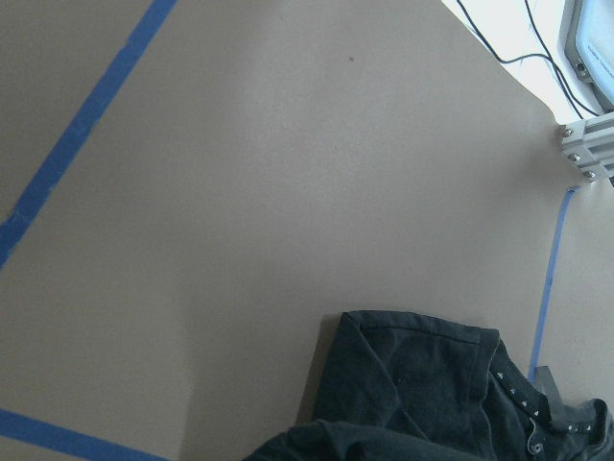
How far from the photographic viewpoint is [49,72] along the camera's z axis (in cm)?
21.8

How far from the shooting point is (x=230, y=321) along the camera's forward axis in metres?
0.25

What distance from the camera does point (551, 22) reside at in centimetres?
69.9

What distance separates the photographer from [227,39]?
272 millimetres

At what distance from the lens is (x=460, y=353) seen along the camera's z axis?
338 millimetres

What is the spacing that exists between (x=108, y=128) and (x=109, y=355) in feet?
0.38

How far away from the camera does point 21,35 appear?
214 millimetres

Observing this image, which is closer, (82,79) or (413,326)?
(82,79)

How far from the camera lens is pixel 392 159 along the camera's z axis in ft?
1.10

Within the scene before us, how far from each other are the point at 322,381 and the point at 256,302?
6.4cm

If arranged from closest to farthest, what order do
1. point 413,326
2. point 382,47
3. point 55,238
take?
point 55,238, point 413,326, point 382,47

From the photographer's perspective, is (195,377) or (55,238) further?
(195,377)

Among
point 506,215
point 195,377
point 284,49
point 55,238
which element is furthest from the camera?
point 506,215

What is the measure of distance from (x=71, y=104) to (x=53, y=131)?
17 mm

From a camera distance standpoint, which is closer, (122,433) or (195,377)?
(122,433)

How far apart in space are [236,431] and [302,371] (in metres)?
0.05

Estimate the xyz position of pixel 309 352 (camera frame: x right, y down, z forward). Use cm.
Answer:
(0.1, 7.5, 27.9)

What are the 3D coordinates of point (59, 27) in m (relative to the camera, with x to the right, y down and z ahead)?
(-0.124, -0.103, 0.223)

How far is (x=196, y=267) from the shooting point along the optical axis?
0.24 m

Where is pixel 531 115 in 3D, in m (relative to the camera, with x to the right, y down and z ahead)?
(0.222, -0.116, 0.440)

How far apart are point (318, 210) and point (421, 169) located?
0.347 feet

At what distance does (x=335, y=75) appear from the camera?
1.031 feet

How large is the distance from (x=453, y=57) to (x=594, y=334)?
31.5 centimetres
